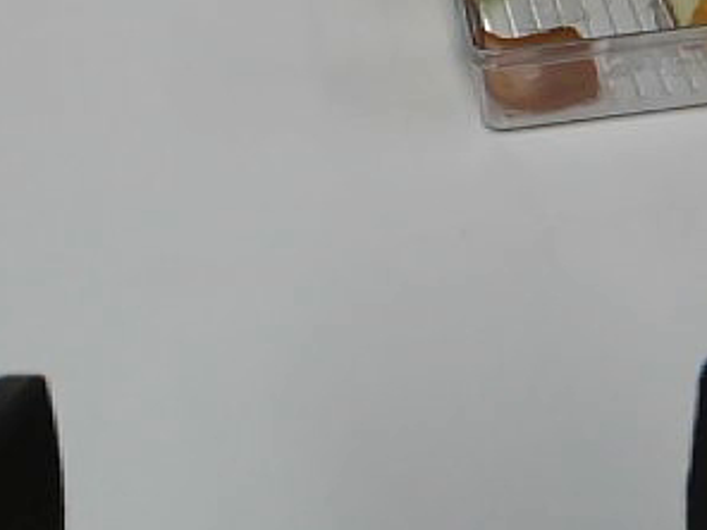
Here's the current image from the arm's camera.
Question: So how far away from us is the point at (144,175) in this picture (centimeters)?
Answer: From the viewpoint of this photo, the point at (144,175) is 47.1 cm away.

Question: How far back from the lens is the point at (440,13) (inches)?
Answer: Measured from the camera, the point at (440,13) is 20.3 in away.

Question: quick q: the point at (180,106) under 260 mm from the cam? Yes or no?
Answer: no

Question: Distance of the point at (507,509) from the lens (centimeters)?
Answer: The depth of the point at (507,509) is 38.2 cm.

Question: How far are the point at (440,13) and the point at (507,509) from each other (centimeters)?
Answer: In the real scene, the point at (440,13) and the point at (507,509) are separated by 23.1 cm, point to point.

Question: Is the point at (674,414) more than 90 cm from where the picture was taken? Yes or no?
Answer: no

